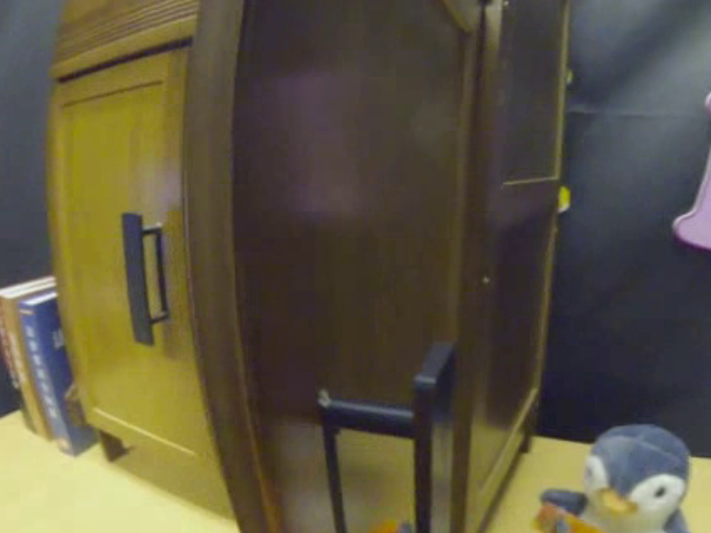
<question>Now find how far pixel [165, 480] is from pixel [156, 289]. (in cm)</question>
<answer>My estimate is 37.4 cm.</answer>
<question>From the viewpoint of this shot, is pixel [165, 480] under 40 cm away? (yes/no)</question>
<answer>No.</answer>
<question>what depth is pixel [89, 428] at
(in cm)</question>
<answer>78.2 cm.</answer>
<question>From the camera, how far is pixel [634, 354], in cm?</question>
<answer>Approximately 85.4 cm.</answer>
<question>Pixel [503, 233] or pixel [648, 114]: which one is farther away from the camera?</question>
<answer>Pixel [648, 114] is more distant.</answer>
